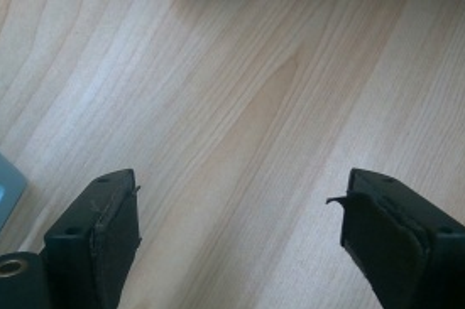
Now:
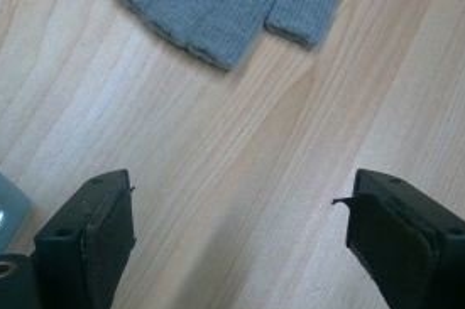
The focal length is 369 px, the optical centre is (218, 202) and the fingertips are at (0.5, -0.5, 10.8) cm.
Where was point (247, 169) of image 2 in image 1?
[233, 149]
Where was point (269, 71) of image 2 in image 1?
[255, 56]
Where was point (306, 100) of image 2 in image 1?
[291, 83]
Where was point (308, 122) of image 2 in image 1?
[292, 104]
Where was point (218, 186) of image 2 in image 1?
[205, 165]
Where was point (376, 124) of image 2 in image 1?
[358, 105]
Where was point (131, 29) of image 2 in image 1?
[121, 17]
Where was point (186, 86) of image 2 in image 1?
[175, 72]
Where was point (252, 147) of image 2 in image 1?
[238, 129]
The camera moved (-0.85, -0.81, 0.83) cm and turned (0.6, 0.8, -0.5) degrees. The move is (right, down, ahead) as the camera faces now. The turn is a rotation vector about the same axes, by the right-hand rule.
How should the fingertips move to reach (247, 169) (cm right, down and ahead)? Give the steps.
Same point in image 1: (233, 149)
Lens distortion: small
Without the rotation = (233, 149) rotated by (-0.6, -0.8, 0.5) degrees = (228, 153)
Disparity in x = 228 - 247 = -19 px
Pixels from centre = 228 - 218 = 10 px
Depth = (focal length · move right - pixels from centre · move ahead) / disparity = (369 · (-0.85) - 10 · 0.83) / (-19) = (-313.65 - 8.3) / (-19) = -321.95 / (-19) = 16.9 cm
Right of the camera = (x - centre x) · depth / focal length = (247 - 218) · 16.9 / 369 = 1.3 cm
Down from the camera = (y - centre y) · depth / focal length = (169 - 202) · 16.9 / 369 = -1.5 cm
Offset = (right, down, depth) - fingertips = (1.3, -1.5, 16.9) - (0.5, -0.5, 10.8) = (0.8, -1.0, 6.1) cm
Between the fingers? no
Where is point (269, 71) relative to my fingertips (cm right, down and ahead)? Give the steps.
Same point in image 1: (255, 56)
Lens distortion: small
Without the rotation = (255, 56) rotated by (-0.6, -0.8, 0.5) degrees = (251, 61)
Disparity in x = 251 - 269 = -18 px
Pixels from centre = 251 - 218 = 33 px
Depth = (focal length · move right - pixels from centre · move ahead) / disparity = (369 · (-0.85) - 33 · 0.83) / (-18) = (-313.65 - 27.39) / (-18) = -341.04 / (-18) = 18.9 cm
Right of the camera = (x - centre x) · depth / focal length = (269 - 218) · 18.9 / 369 = 2.6 cm
Down from the camera = (y - centre y) · depth / focal length = (71 - 202) · 18.9 / 369 = -6.7 cm
Offset = (right, down, depth) - fingertips = (2.6, -6.7, 18.9) - (0.5, -0.5, 10.8) = (2.1, -6.2, 8.1) cm
Between the fingers? no
